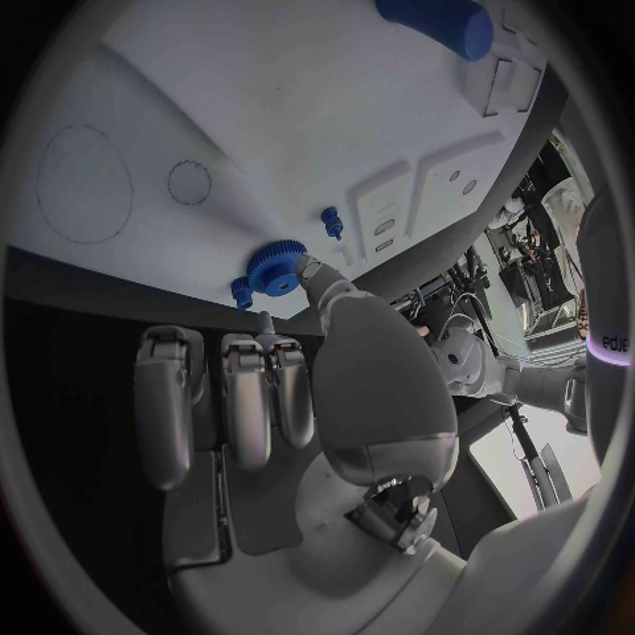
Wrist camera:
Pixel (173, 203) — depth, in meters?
0.071
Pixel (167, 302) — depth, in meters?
0.140
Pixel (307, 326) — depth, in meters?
0.455
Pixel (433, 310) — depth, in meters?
1.420
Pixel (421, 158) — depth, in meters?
0.104
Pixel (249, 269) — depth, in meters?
0.148
